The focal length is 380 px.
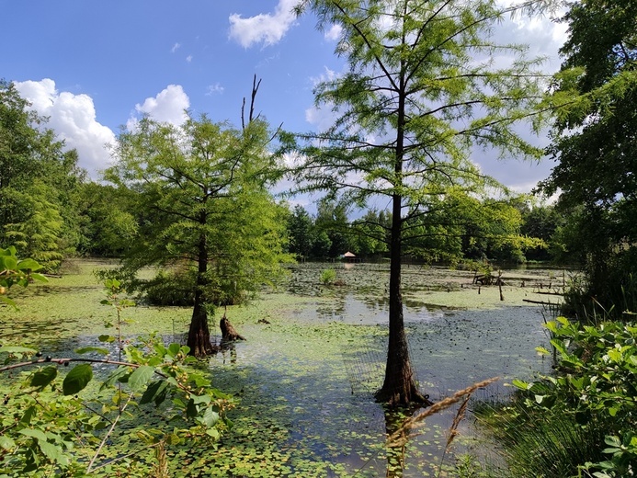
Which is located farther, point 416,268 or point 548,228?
point 548,228

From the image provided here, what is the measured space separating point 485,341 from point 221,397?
10914 millimetres

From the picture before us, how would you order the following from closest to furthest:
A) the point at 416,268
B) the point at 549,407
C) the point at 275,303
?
the point at 549,407
the point at 275,303
the point at 416,268

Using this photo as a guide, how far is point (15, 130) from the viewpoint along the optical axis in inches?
874

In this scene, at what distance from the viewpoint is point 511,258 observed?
67.4m

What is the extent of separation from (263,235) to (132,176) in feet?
9.78

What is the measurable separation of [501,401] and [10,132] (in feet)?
90.6

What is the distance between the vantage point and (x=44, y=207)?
68.7 ft

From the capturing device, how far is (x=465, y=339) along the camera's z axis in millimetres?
11047

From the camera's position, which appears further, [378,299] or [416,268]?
[416,268]

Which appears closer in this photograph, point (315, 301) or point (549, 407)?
point (549, 407)

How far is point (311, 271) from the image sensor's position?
121 ft

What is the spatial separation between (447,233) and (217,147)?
523 cm

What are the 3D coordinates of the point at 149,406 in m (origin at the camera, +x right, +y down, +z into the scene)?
(-2.58, 2.56, 5.79)

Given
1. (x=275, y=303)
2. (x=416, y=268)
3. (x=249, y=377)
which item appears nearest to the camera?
(x=249, y=377)

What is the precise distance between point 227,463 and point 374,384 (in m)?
3.54

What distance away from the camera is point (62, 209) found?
2486 centimetres

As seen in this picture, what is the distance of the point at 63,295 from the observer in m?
16.8

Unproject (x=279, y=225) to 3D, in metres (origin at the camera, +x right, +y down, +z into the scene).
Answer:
(-0.94, -0.32, 9.25)

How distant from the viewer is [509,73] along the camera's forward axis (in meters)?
5.59

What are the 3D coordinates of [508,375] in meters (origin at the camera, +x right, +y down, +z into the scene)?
(3.79, 2.72, 7.56)

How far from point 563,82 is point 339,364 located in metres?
6.63

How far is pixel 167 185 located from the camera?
26.5ft
